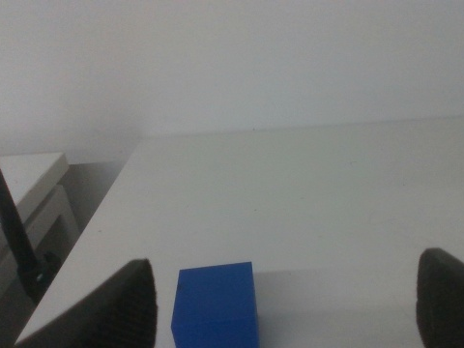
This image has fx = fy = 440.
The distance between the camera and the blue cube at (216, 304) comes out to 27.8 centimetres.
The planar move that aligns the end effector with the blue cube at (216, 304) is 4.1 centimetres left and 10.5 centimetres down.
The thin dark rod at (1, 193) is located 44.4 centimetres from the end effector's fingertips.
